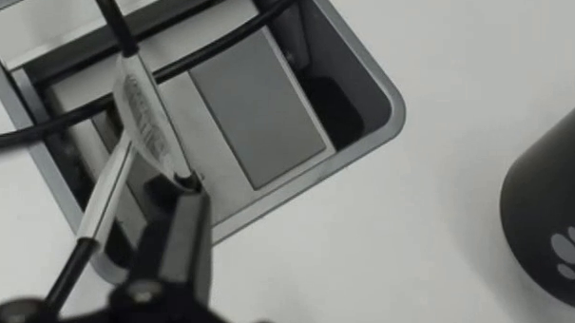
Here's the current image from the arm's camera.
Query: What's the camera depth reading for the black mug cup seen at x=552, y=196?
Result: 28.6cm
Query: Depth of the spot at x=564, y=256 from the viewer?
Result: 28.9cm
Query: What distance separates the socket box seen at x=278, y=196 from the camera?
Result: 32.0cm
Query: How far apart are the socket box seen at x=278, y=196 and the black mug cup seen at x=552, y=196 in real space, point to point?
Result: 11.6cm
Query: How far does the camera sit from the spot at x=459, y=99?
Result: 35.1cm
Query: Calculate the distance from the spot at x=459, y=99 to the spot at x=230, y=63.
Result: 11.6cm
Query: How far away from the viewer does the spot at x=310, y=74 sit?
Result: 35.1cm
